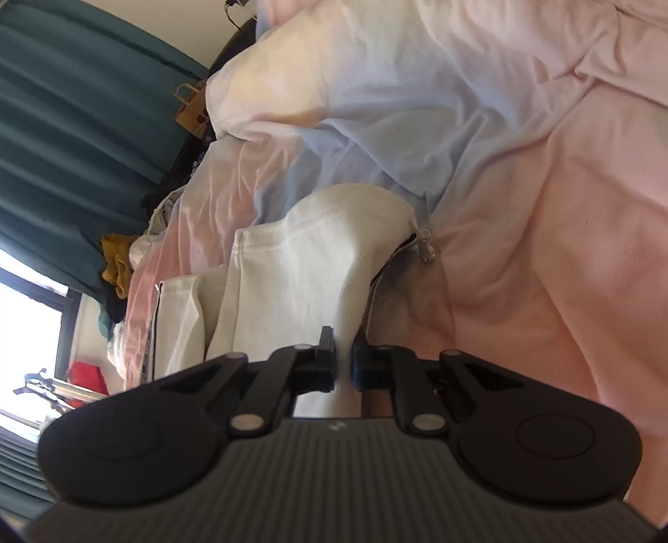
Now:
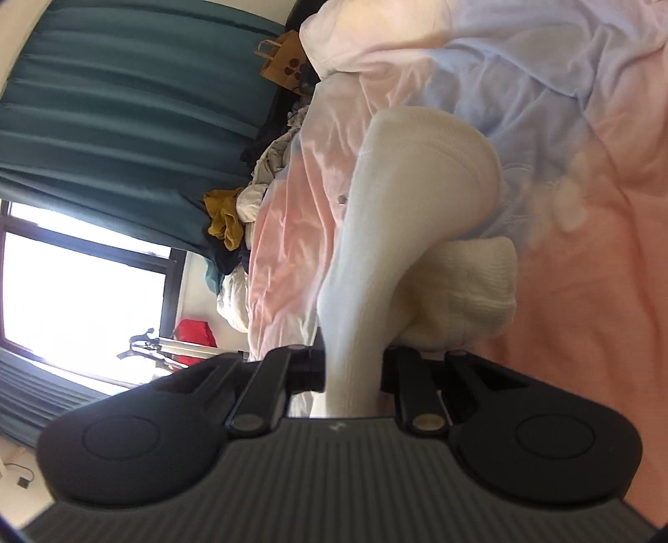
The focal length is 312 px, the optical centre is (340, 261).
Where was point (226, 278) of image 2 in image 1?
[117, 326]
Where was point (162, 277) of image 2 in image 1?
[58, 314]
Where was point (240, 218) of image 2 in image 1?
[132, 267]
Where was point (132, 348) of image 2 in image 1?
[27, 385]
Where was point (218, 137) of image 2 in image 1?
[124, 177]
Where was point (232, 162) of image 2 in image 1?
[133, 206]
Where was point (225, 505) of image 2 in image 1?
on the gripper
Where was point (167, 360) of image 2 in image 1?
[60, 402]
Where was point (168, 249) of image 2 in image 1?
[65, 287]
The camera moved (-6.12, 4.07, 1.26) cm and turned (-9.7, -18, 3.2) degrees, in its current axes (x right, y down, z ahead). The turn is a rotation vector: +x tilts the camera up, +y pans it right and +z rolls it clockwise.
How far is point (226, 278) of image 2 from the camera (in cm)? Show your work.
Match in image 1: (117, 326)
Lens distortion: too large to triangulate
Depth ≈ 139.0 cm
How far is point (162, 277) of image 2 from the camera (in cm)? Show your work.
Match in image 1: (58, 314)
Lens distortion: too large to triangulate
Depth ≈ 168.1 cm
